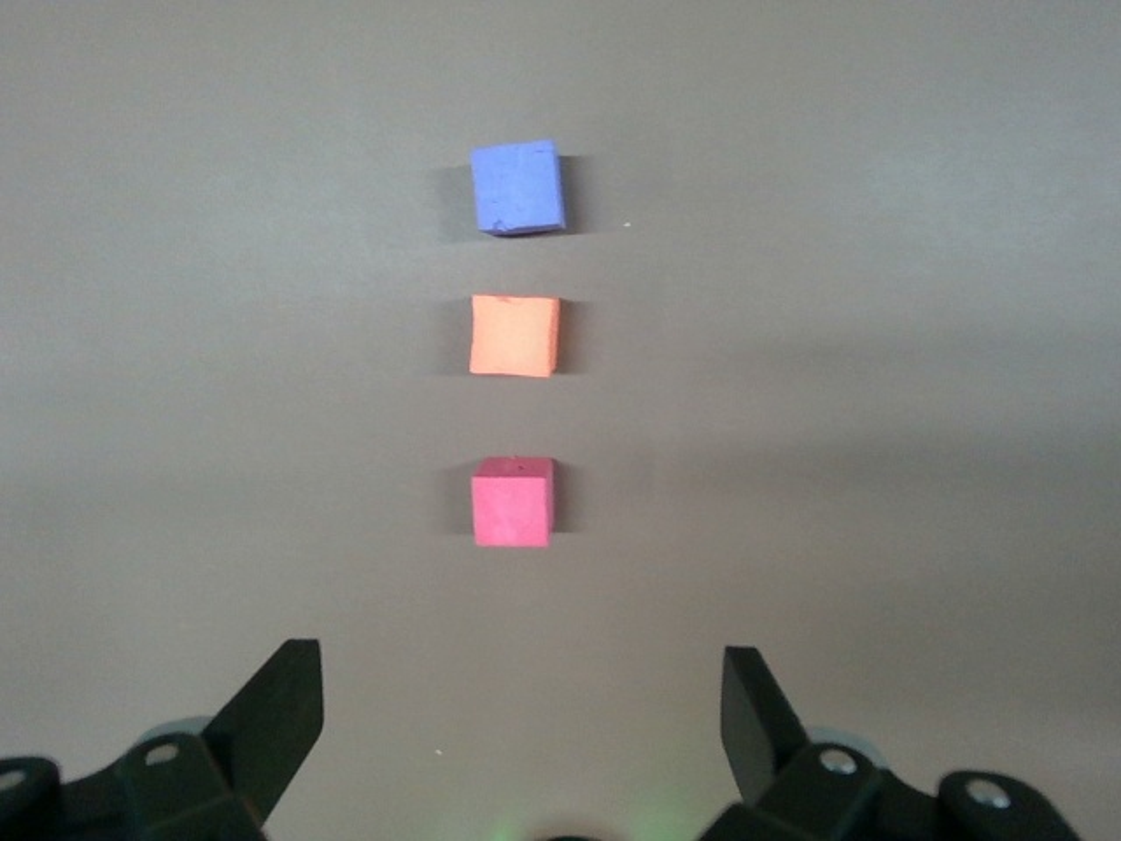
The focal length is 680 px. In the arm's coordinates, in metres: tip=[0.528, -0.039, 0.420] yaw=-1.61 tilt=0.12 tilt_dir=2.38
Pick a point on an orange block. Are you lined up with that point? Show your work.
Orange block: pixel (515, 328)
Going straight down, the gripper lands at: (592, 413)
Gap right in the picture ≈ -0.056 m
Gap up in the picture ≈ 0.075 m
Picture right, in the arm's axes = (cos(yaw), sin(yaw)) = (cos(-1.61), sin(-1.61)) = (-0.039, -0.999)
Picture up, in the arm's axes = (-sin(yaw), cos(yaw)) = (0.999, -0.039)
Move = gap right × picture right + gap up × picture up = -0.056 × (-0.039, -0.999) + 0.075 × (0.999, -0.039) = (0.077, 0.053) m
Target = tip + move = (0.528, -0.039) + (0.077, 0.053) = (0.605, 0.014) m
Distance to move = √(0.077² + 0.053²) = 0.093 m
Lined up (within 0.02 m)? 0.093 ≥ 0.02, so no
